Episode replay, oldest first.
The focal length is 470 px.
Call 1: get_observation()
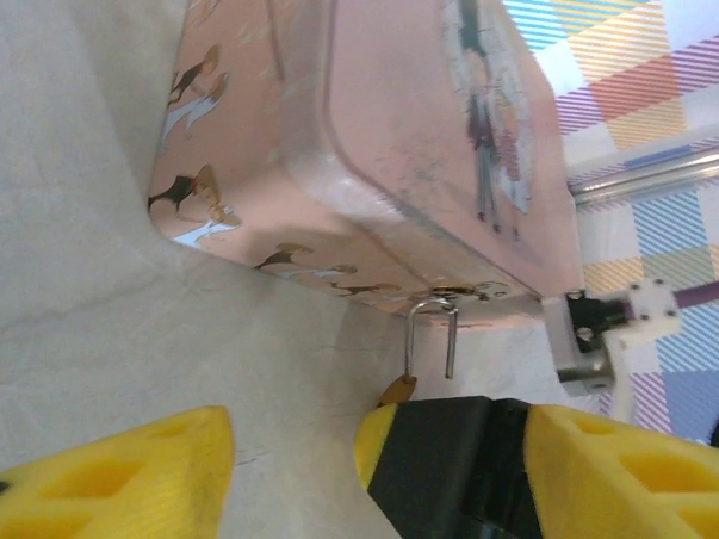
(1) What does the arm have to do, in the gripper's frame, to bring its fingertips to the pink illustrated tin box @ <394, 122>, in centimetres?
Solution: Right: 0.5 centimetres / up: 4.6 centimetres / forward: 7.7 centimetres.
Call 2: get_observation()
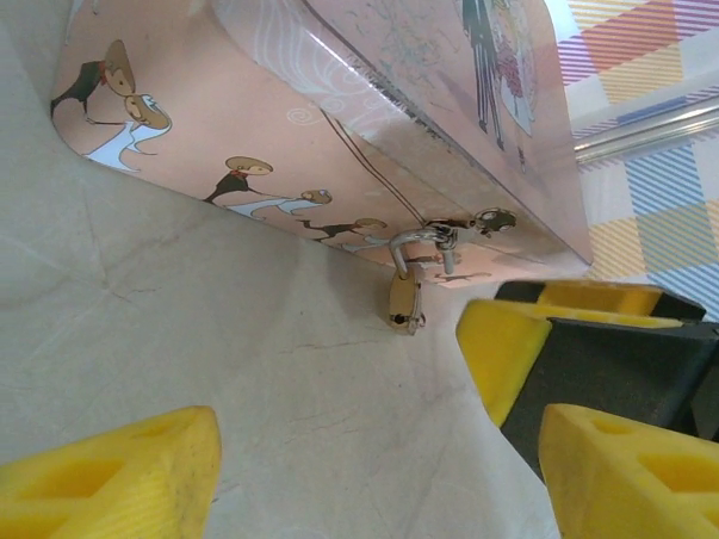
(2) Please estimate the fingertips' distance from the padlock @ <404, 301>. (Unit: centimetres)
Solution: 13.8 centimetres.
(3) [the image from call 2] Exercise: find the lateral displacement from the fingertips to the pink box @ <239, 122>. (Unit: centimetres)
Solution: Left: 3.4 centimetres.
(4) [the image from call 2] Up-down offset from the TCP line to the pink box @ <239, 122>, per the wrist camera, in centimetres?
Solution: Up: 5.1 centimetres.
